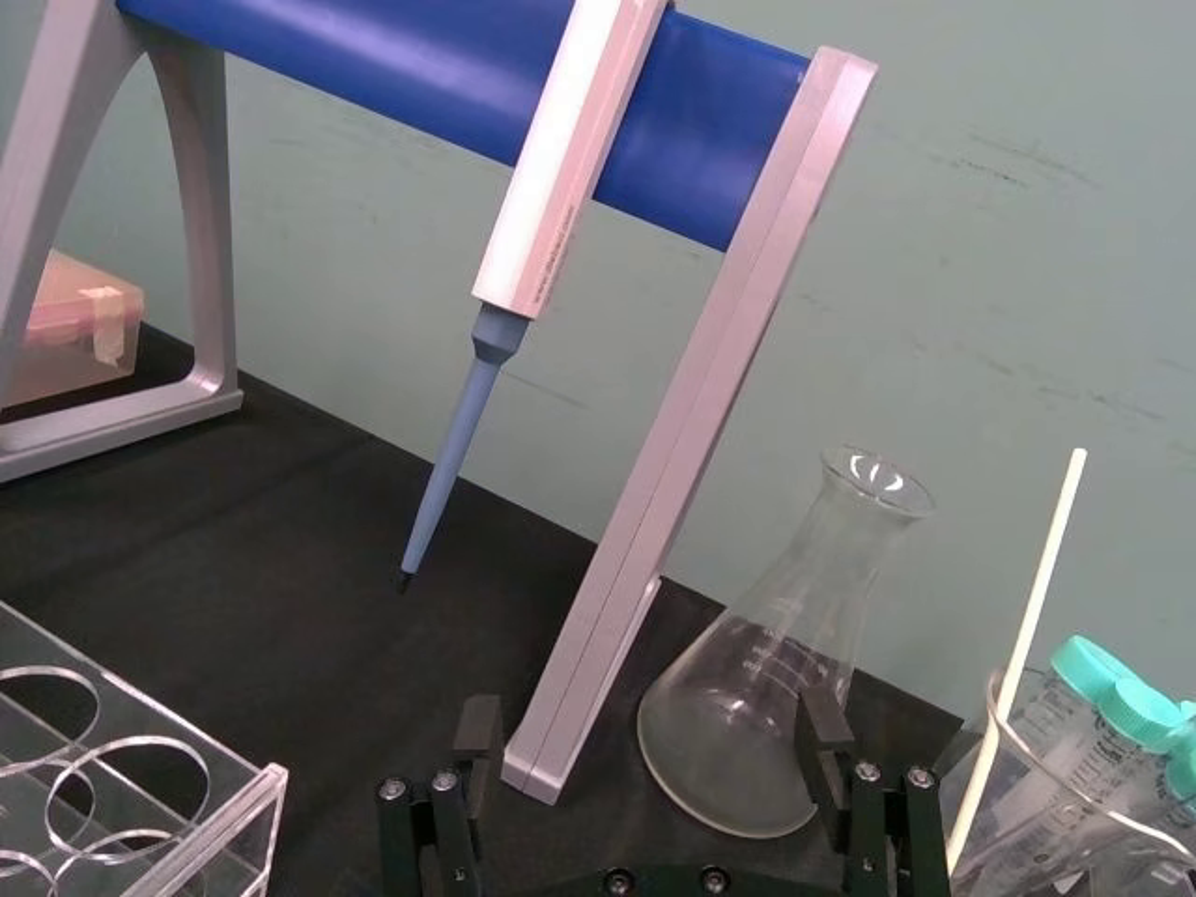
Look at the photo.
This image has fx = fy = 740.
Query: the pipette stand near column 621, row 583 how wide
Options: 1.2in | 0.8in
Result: 0.8in
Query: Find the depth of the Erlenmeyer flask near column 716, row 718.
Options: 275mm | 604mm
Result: 275mm
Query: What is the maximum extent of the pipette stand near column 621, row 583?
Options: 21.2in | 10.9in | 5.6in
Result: 10.9in
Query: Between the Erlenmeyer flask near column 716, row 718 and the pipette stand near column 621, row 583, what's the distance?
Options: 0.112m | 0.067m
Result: 0.067m
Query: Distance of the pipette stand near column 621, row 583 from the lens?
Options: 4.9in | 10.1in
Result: 10.1in
